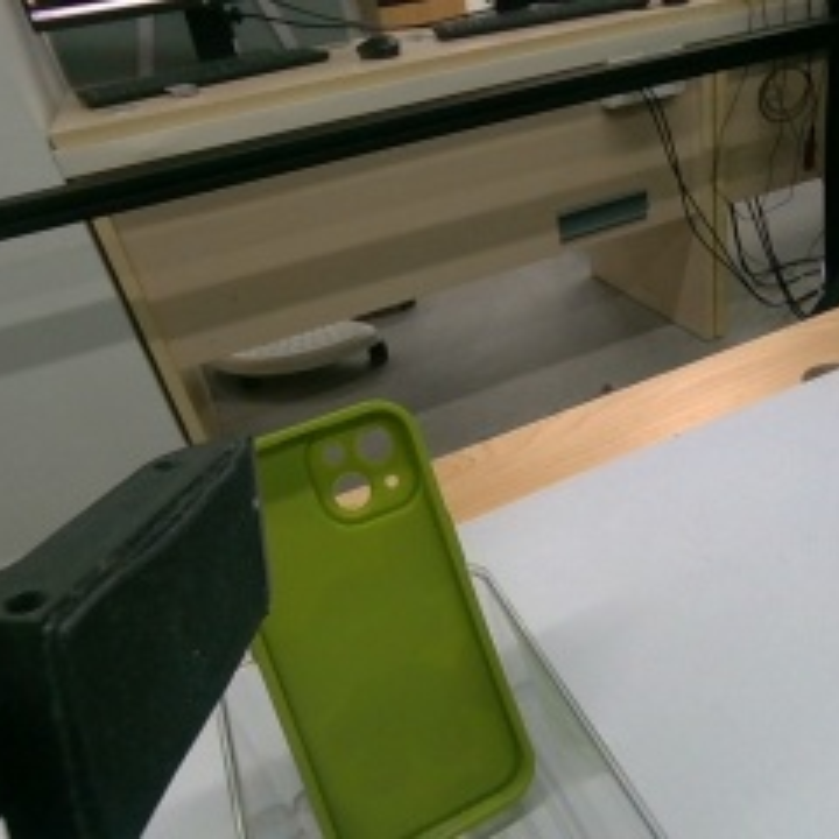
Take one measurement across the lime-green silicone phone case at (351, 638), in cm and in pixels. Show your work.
Real span ≈ 7.6 cm
Opposite edges: (264, 669), (475, 595)
Span in pixels = √((475 - 264)² + (669 - 595)²) = 224 px
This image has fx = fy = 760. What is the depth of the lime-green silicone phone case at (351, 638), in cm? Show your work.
Distance = focal length × real span / span in pixels = 760 × 7.6 / 224 = 25.8 cm
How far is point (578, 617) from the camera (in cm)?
35.7
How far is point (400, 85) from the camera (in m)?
1.250
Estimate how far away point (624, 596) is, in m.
0.364
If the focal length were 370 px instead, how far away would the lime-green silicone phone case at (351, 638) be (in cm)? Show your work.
Distance = focal length × real span / span in pixels = 370 × 7.6 / 224 = 12.6 cm
